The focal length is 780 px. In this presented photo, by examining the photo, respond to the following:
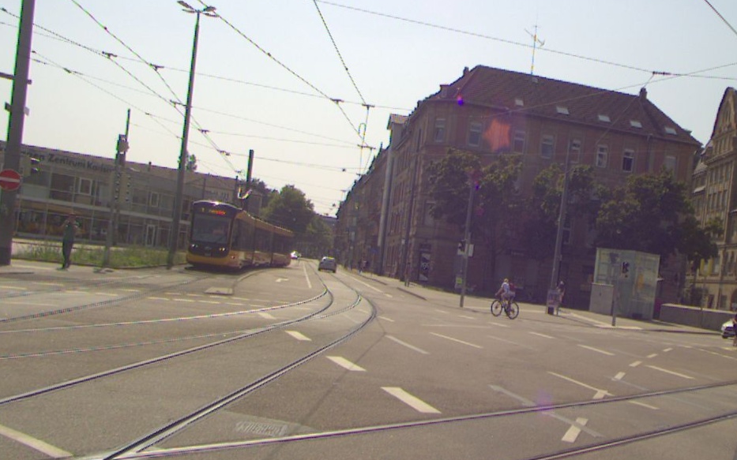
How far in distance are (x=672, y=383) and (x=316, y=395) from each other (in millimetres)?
7996

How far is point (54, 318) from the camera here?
1353cm

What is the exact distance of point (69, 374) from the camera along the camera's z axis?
27.5ft

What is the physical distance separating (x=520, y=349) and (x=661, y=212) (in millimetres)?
49894

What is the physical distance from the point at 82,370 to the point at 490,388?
16.3 ft

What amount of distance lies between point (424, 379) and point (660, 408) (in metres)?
3.30

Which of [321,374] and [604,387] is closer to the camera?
[321,374]

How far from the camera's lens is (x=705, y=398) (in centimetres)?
1196

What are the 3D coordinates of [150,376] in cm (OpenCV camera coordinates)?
(-229, 153, 874)

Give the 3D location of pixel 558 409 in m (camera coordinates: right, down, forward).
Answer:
(2.37, 2.16, 9.37)

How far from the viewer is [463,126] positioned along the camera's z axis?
6693 cm

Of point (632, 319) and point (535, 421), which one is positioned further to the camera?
point (632, 319)

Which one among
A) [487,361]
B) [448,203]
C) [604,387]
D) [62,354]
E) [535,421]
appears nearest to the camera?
[535,421]

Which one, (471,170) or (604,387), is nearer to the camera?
(604,387)

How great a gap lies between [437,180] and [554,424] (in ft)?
168

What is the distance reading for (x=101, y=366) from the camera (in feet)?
29.9

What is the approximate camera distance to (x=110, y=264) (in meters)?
30.7

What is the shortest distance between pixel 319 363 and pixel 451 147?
5678cm

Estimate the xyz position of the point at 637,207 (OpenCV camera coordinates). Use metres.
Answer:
(20.34, -1.77, 56.89)

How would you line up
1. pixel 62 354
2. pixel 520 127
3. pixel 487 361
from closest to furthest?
pixel 62 354, pixel 487 361, pixel 520 127

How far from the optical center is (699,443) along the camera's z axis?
26.2 feet

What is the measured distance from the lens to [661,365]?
16638 millimetres

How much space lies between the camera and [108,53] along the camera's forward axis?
2137 centimetres
